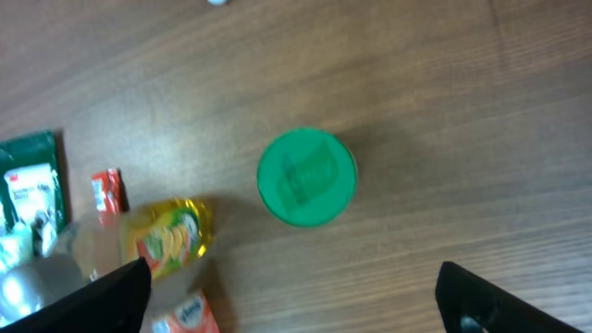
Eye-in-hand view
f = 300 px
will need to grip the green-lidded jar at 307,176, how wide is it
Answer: approx. 65 millimeters
